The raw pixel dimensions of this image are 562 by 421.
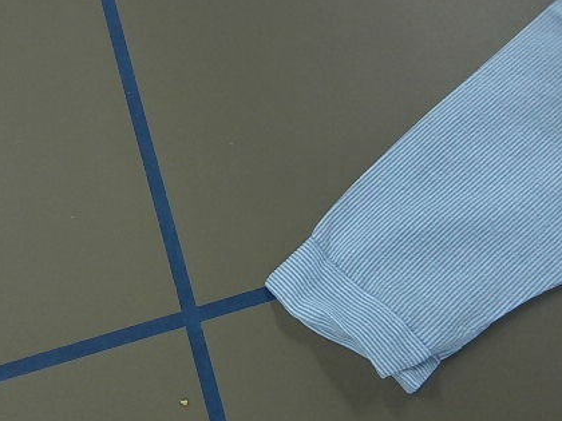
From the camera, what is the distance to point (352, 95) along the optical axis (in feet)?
1.444

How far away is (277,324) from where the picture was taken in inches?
15.75

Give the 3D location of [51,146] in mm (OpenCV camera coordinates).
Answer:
(-161, -45, 429)

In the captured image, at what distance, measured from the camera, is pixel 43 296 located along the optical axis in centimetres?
40.3

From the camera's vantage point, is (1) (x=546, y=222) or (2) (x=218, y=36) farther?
(2) (x=218, y=36)

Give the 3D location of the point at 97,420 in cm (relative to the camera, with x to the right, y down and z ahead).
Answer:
(-11.5, 13.1, 38.4)

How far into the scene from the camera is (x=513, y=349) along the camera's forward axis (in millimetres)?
397

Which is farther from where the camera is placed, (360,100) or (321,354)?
(360,100)

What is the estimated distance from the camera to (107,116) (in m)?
0.435

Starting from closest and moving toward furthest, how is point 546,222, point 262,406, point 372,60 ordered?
point 262,406 → point 546,222 → point 372,60

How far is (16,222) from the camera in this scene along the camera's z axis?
1.364 ft

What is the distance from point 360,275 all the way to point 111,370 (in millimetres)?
170

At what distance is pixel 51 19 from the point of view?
455 mm

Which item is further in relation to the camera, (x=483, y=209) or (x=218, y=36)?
(x=218, y=36)

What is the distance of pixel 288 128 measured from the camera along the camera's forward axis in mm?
433

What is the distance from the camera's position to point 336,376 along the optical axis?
0.392 meters

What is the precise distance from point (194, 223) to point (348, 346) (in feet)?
0.422

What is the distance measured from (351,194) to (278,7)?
0.152 metres

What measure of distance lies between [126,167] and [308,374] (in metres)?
0.185

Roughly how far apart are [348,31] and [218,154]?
13.1 cm

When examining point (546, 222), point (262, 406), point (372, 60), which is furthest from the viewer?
point (372, 60)

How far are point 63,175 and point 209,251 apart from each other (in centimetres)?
11.6

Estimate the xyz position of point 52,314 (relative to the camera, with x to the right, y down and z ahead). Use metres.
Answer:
(-0.149, 0.068, 0.400)
